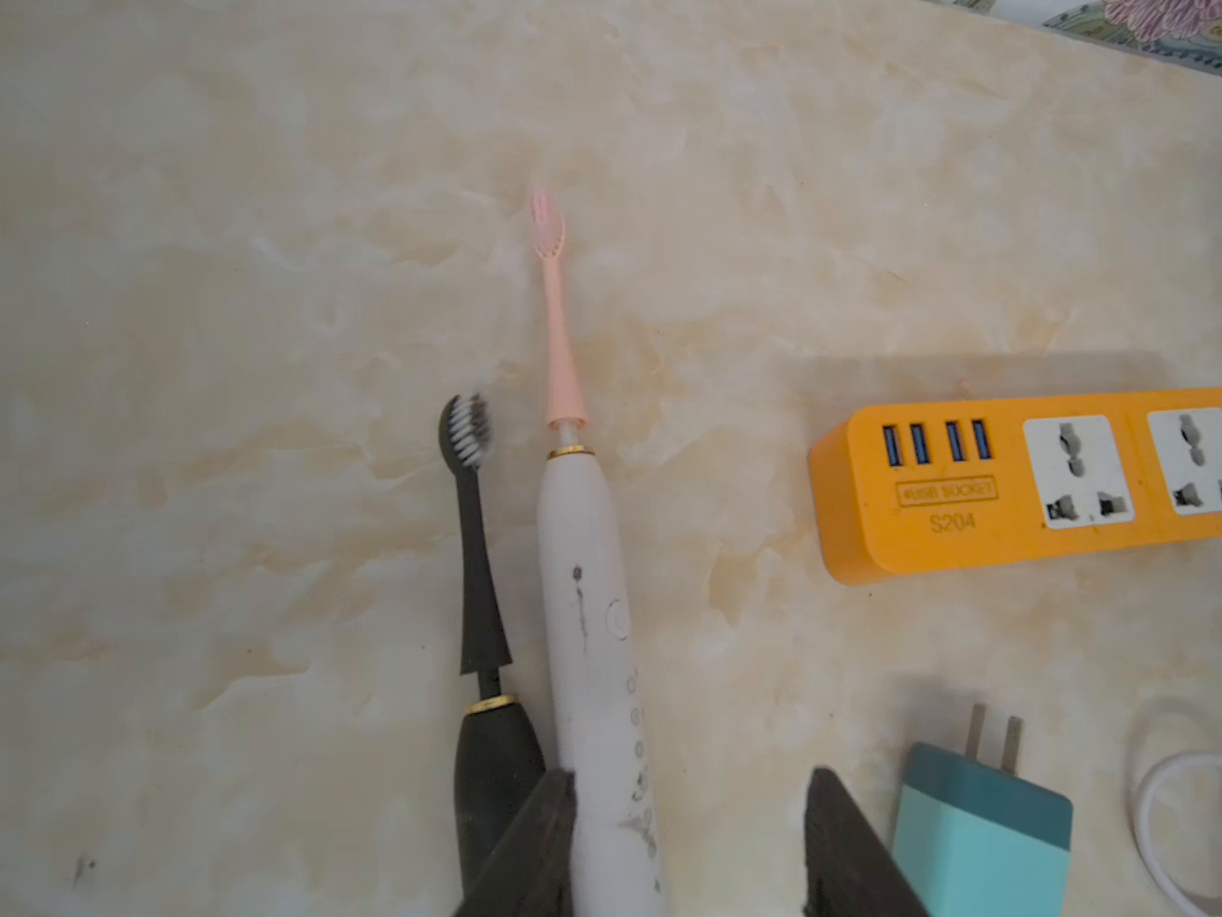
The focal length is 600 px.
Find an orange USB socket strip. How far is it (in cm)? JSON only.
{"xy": [979, 481], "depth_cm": 18.0}
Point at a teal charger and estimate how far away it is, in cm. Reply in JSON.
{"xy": [979, 827], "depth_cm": 15.7}
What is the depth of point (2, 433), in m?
0.16
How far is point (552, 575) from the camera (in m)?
0.16
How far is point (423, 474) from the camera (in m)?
0.18
